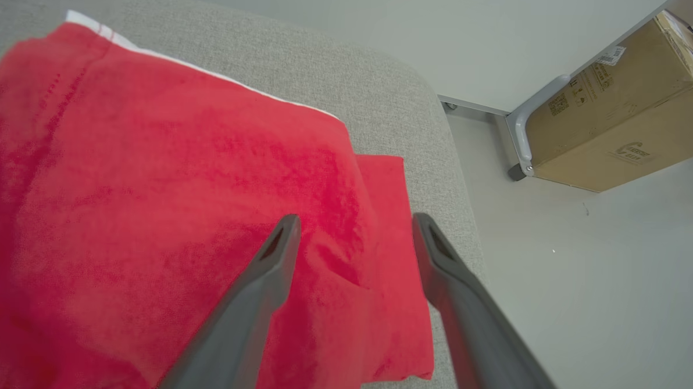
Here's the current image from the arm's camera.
[INFO] measured distance pixel <583, 324> to the cardboard box at <612, 107>: 54.2 centimeters
[INFO] greater camera distance (pixel <583, 324>, pixel <654, 60>): pixel <583, 324>
[INFO] farther from camera (pixel <391, 27> vs the cardboard box at <612, 107>): the cardboard box at <612, 107>
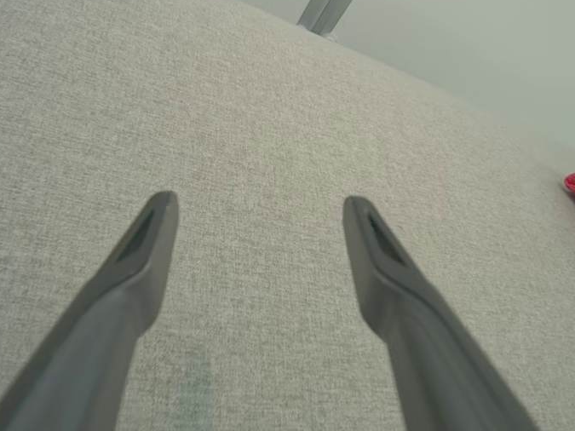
[INFO] measured distance pixel <231, 394> to pixel <514, 213>: 27.0 centimeters
[INFO] greater camera distance (pixel <286, 226>, pixel <231, 394>): pixel <286, 226>
[INFO] farther from camera (pixel <514, 213> vs pixel <445, 242>): pixel <514, 213>
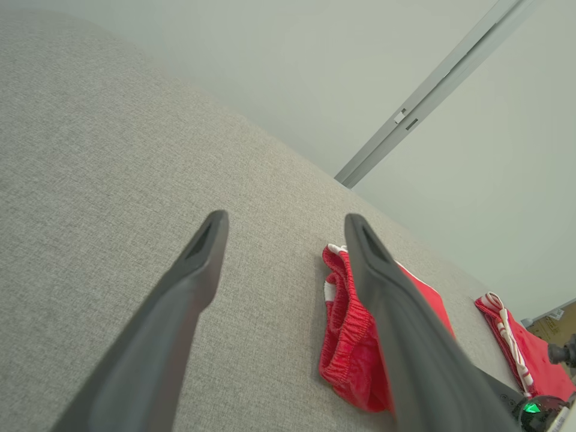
[INFO] measured distance pixel <17, 411> to pixel <405, 297>: 16.4 centimeters
[INFO] greater camera distance (pixel <17, 411>, pixel <405, 297>): pixel <17, 411>
[INFO] farther from camera (pixel <233, 310> vs pixel <321, 98>): pixel <321, 98>
